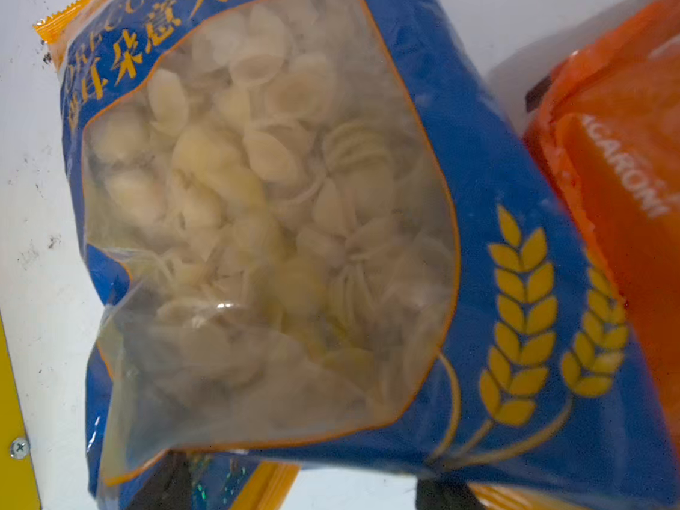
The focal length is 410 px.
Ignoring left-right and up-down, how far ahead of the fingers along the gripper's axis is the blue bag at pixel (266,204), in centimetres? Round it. 4
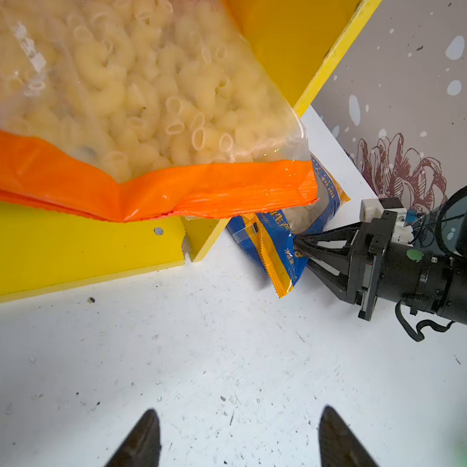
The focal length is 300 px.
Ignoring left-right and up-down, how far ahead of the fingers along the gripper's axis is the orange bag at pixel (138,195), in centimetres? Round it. 5
